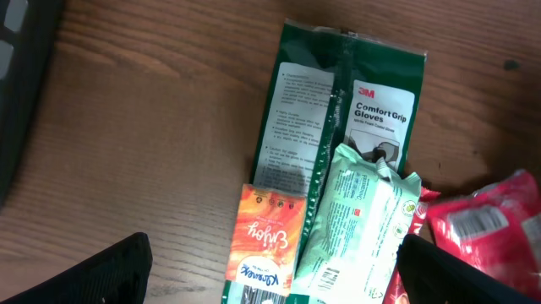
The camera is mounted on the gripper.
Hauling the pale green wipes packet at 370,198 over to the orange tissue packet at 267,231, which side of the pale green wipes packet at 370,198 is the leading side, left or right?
left
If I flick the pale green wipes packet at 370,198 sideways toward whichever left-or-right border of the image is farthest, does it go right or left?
left
